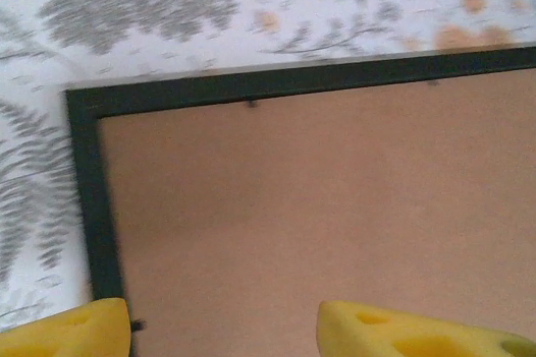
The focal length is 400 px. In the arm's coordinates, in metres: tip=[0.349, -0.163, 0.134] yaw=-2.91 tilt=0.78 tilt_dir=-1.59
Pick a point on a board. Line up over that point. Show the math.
Board: at (331, 201)
Spot straight below the gripper: (185, 303)
Offset right in the picture ~ 0.087 m
Offset up in the picture ~ 0.056 m
Picture right, in the arm's axes = (cos(yaw), sin(yaw)) = (cos(-2.91), sin(-2.91)) = (-0.973, -0.230)
Picture up, in the arm's axes = (-sin(yaw), cos(yaw)) = (0.230, -0.973)
Move = offset right * picture right + offset up * picture up = 0.087 * (-0.973, -0.230) + 0.056 * (0.230, -0.973) = (-0.072, -0.074) m
Target = tip + move = (0.349, -0.163) + (-0.072, -0.074) = (0.277, -0.237) m
Distance to move = sqrt((-0.072)**2 + (-0.074)**2) = 0.103 m
Lined up before the move (within 0.02 m)? 0.103 >= 0.02, so no
